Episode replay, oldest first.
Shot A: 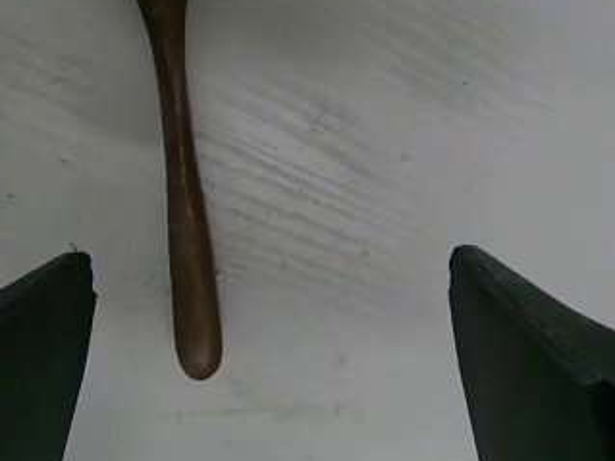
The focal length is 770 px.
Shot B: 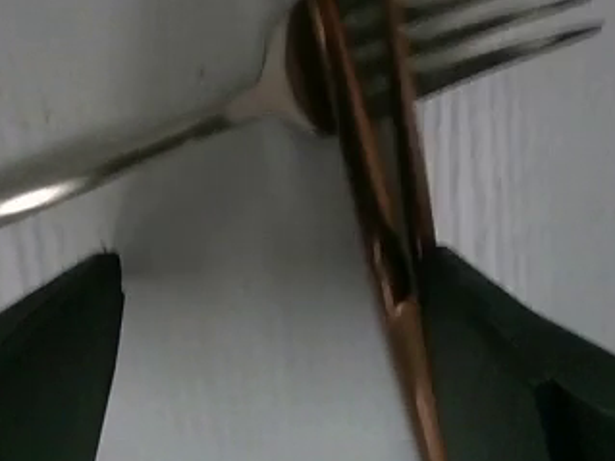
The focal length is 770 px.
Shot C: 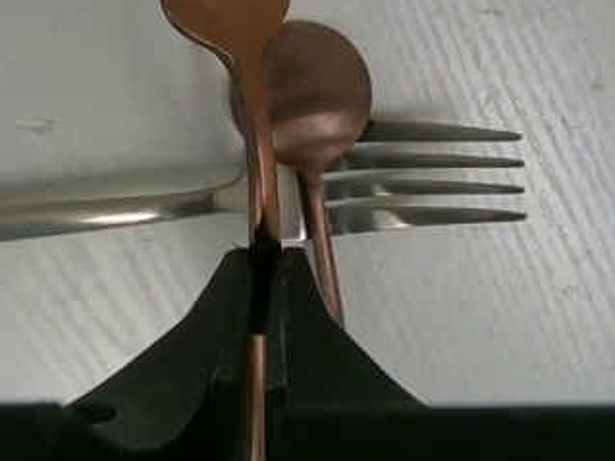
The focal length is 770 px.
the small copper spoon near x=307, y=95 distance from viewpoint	155 millimeters
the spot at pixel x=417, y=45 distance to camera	159 millimeters
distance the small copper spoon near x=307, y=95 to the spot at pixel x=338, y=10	19 millimeters
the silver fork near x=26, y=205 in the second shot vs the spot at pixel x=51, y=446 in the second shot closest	the spot at pixel x=51, y=446 in the second shot
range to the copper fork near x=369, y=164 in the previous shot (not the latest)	141 millimeters
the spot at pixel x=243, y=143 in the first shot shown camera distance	176 millimeters
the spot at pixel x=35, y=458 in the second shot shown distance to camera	101 millimeters
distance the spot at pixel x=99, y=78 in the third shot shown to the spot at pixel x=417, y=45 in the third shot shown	67 millimeters
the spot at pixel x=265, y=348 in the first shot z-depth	213 millimeters
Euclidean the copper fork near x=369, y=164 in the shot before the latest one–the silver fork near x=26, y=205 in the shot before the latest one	68 millimeters
